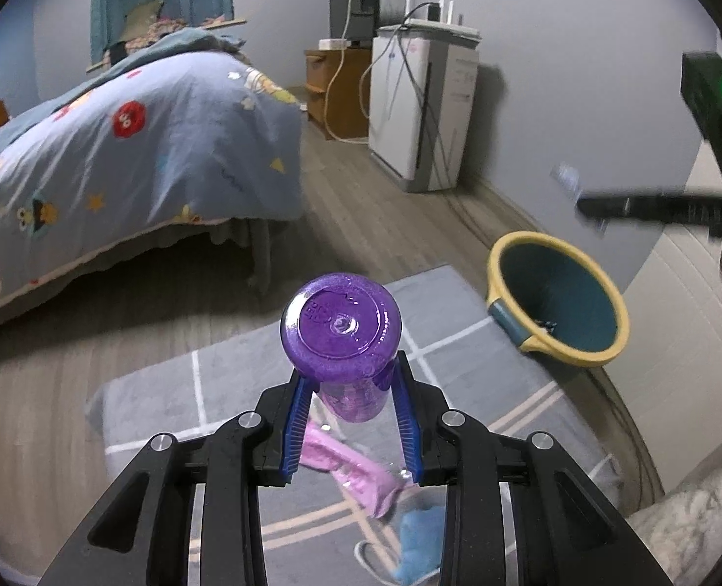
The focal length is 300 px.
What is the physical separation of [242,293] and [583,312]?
2.426ft

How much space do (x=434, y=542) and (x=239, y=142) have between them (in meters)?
0.628

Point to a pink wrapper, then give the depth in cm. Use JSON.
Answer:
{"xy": [348, 464], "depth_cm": 23.2}

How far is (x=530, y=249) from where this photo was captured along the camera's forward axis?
46.2 centimetres

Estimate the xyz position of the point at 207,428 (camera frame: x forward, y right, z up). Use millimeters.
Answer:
(258, -157, -141)

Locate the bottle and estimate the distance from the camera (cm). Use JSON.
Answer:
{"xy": [340, 330], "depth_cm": 9.7}

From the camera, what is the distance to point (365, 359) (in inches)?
3.61

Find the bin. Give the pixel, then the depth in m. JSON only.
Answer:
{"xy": [557, 298], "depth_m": 0.497}

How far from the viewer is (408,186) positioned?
103.9cm

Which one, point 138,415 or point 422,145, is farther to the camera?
point 422,145

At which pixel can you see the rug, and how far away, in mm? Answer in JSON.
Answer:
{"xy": [156, 406], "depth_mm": 263}

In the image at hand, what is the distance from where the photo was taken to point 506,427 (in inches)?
10.68

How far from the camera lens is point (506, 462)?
0.063m

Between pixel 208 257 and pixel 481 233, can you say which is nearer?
pixel 208 257

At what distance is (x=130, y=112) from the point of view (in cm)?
36.8

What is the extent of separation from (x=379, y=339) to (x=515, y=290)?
511mm

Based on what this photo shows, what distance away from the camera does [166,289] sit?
681 millimetres

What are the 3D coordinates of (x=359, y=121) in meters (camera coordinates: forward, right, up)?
(1.389, -0.006, 0.894)

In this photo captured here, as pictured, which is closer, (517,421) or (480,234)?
(517,421)

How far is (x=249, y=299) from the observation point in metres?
0.677

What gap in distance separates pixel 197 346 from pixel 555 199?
1.039 m

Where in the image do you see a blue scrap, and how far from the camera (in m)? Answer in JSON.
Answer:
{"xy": [419, 537], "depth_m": 0.175}
